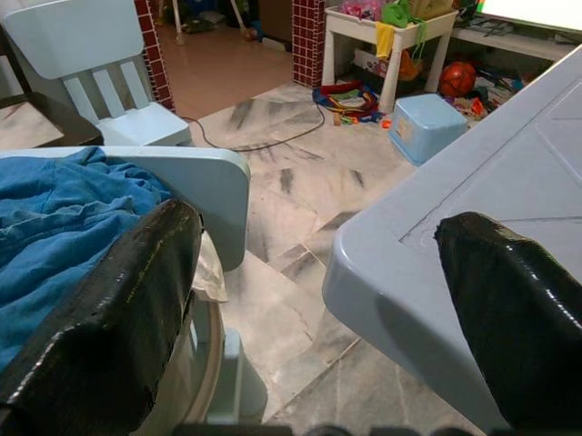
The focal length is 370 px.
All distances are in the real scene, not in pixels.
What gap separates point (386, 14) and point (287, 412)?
1572mm

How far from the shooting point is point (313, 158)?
5.078ft

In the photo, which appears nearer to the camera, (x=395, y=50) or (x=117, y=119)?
(x=117, y=119)

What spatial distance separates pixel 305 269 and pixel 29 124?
33.20 inches

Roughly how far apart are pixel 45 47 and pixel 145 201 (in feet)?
3.448

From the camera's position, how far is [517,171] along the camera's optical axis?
231 mm

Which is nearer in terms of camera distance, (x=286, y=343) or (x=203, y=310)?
(x=203, y=310)

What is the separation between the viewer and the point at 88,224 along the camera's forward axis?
1.035ft

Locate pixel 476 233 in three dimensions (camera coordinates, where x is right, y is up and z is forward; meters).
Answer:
(0.043, -0.004, 0.085)

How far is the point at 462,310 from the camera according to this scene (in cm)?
9.0

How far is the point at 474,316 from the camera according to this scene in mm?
85

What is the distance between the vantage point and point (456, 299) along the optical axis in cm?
9.3

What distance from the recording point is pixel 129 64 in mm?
1253

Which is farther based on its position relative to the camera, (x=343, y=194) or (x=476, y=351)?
(x=343, y=194)

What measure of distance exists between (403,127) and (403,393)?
3.392ft

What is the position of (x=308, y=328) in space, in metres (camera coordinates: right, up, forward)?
(0.050, -0.305, 1.005)

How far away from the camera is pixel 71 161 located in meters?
0.377

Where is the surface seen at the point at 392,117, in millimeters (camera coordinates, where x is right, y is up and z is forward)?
(441, 425, 1600)

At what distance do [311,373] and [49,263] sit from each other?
760mm

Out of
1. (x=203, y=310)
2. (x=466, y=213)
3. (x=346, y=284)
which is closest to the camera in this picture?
(x=466, y=213)

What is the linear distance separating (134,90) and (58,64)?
0.753ft

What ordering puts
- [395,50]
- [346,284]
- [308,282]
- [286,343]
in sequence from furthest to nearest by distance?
[395,50] → [308,282] → [286,343] → [346,284]

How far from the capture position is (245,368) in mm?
726
